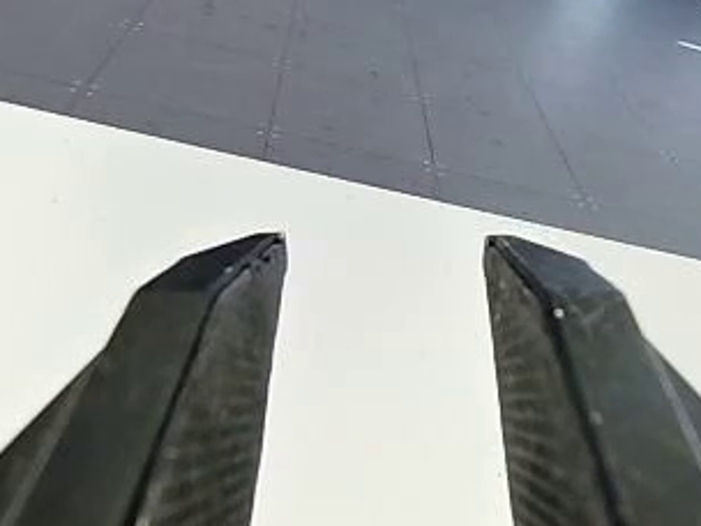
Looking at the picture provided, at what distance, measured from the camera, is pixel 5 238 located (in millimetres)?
314

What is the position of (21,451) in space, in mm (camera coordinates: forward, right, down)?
(63, -28, 16)

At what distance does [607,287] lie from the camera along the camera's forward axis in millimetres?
75

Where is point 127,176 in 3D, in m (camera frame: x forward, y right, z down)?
(0.368, -0.114, -0.045)

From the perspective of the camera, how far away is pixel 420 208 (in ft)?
1.350

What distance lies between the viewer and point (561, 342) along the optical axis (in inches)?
2.64

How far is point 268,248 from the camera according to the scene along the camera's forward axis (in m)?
0.091

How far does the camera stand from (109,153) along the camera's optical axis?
37.9 centimetres

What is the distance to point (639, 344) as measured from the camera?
6.7 cm

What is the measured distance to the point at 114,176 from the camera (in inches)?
14.37

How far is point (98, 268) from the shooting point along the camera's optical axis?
31.4 centimetres
